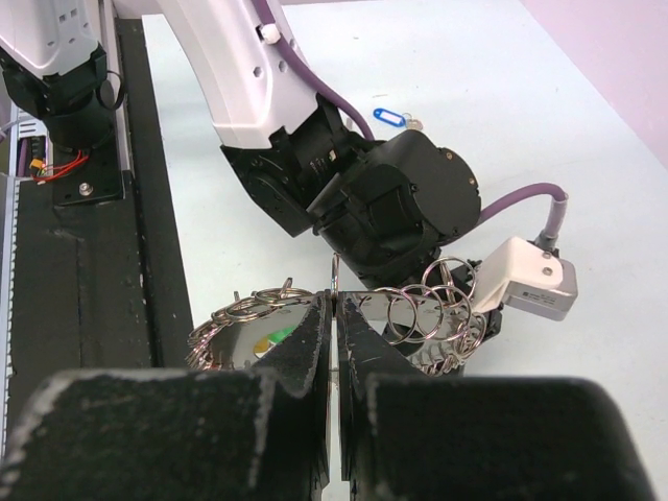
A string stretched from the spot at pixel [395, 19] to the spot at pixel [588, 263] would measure 20.4 in.
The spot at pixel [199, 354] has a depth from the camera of 7.7 in.
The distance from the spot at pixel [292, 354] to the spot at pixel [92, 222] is 17.7 in.
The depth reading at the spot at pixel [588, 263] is 19.9 in.
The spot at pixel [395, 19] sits 28.1 in from the camera.
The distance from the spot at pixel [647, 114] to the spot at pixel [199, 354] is 28.3 in.
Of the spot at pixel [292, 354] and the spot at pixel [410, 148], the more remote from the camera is the spot at pixel [410, 148].
